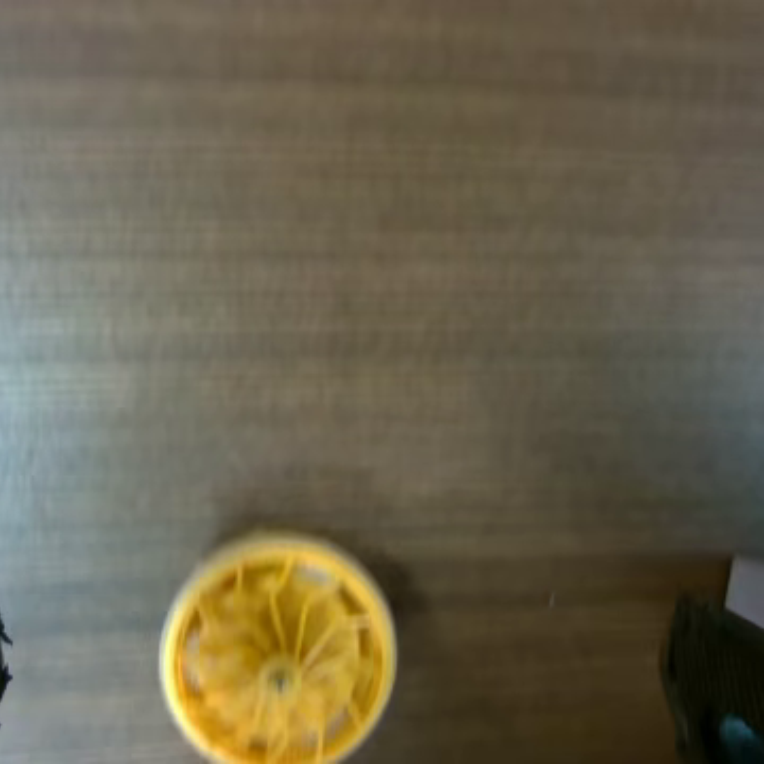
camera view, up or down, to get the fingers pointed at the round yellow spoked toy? Down.
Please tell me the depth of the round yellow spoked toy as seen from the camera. 14.8 centimeters.
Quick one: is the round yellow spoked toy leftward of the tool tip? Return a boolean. True
